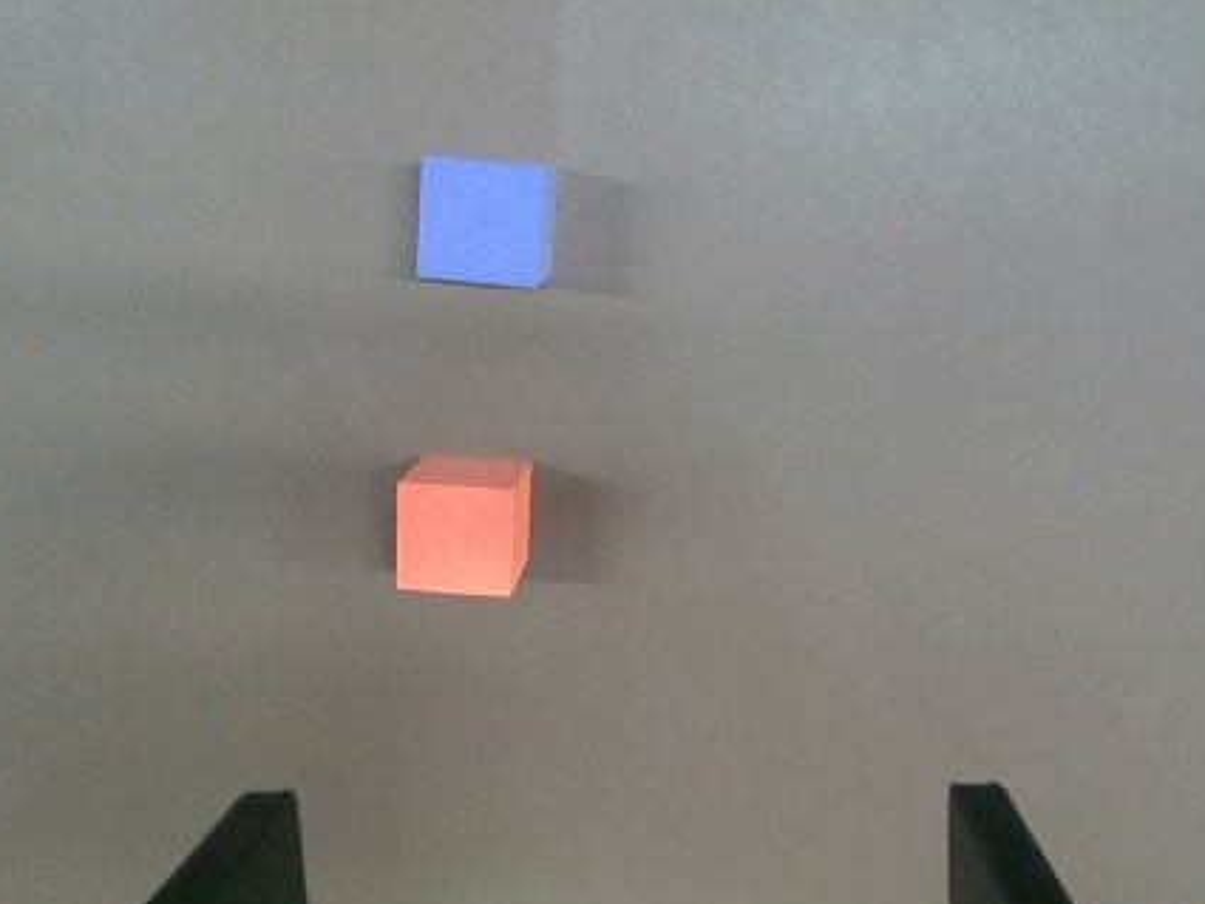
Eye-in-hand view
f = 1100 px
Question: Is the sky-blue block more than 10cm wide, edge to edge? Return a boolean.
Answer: False

